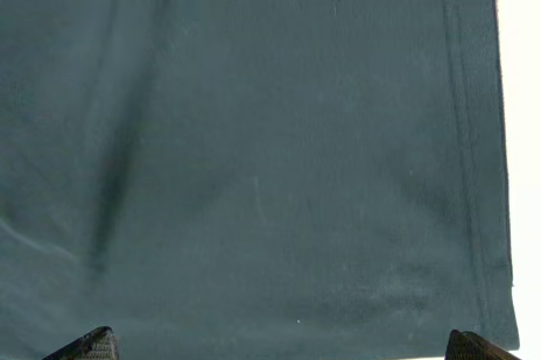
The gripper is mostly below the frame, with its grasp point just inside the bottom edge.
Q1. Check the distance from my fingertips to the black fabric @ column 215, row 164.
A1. About 5.5 in.

